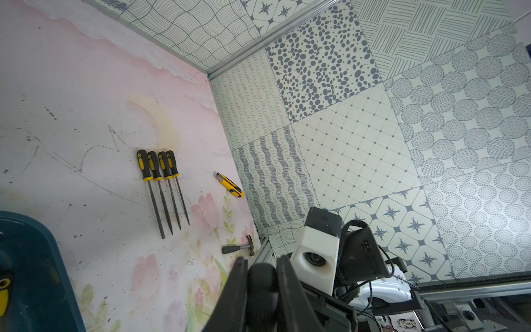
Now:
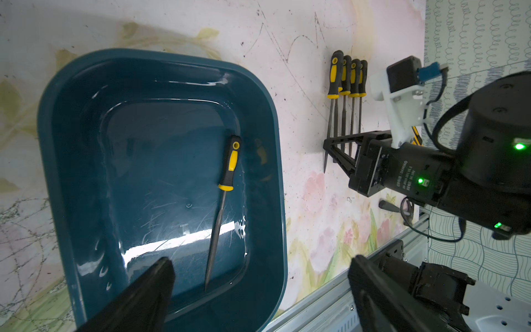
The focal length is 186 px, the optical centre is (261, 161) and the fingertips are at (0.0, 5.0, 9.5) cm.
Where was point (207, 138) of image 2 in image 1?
out of view
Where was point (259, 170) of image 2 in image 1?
[51, 295]
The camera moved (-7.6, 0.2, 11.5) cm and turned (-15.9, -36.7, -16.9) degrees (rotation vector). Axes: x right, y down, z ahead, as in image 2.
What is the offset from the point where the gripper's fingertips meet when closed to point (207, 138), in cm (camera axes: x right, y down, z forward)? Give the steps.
Match in image 1: out of view, so can't triangulate
Depth: about 21.3 cm
Right of the camera: about -6.3 cm
Down from the camera: about -2.5 cm
Offset = (right, down, depth) - fingertips = (-6.3, -2.5, 21.3) - (0.0, 5.0, 9.5) = (-6.3, -7.5, 11.8) cm
Would the fingertips close on that exact spot? no
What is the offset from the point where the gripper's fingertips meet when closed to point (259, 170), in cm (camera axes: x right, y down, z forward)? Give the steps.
Match in image 1: (51, 295)
Lens distortion: small
With the camera's turn undone = (51, 295) rotated by (15.9, 36.7, 16.9) degrees = (218, 173)
Disparity in x = 218 - 259 = -41 px
Pixels from centre = 218 - 261 = -43 px
Depth = (focal length * move right - pixels from centre * move ahead) / disparity = (186 * (-7.6) - (-43) * 11.5) / (-41) = (-1413.6 - (-494.5)) / (-41) = -919.1 / (-41) = 22.4 cm
Right of the camera = (x - centre x) * depth / focal length = (259 - 261) * 22.4 / 186 = -0.2 cm
Down from the camera = (y - centre y) * depth / focal length = (170 - 161) * 22.4 / 186 = 1.1 cm
Offset = (right, down, depth) - fingertips = (-0.2, 1.1, 22.4) - (0.0, 5.0, 9.5) = (-0.2, -3.9, 12.9) cm
Would the fingertips close on that exact spot? no
